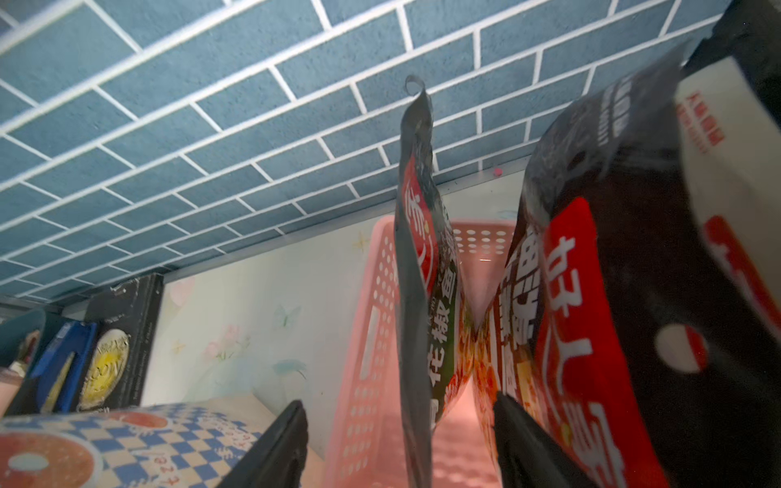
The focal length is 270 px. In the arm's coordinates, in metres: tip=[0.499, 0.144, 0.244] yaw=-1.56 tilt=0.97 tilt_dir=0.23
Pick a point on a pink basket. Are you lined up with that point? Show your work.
Pink basket: pixel (364, 456)
Where the gripper would land if it went straight down: (460, 405)
Offset right in the picture ≈ -0.095 m
Offset up in the picture ≈ -0.042 m
Picture right, in the arm's axes = (cos(yaw), sin(yaw)) = (cos(-1.56), sin(-1.56)) = (0.011, -1.000)
Picture up, in the arm's axes = (-sin(yaw), cos(yaw)) = (1.000, 0.011)
Move = offset right × picture right + offset up × picture up = -0.095 × (0.011, -1.000) + (-0.042) × (1.000, 0.011) = (-0.043, 0.095) m
Target = tip + move = (0.499, 0.144) + (-0.043, 0.095) = (0.456, 0.239) m
Distance to move = √((-0.043)² + 0.095²) = 0.104 m
Lined up (within 0.02 m)? 0.104 ≥ 0.02, so no
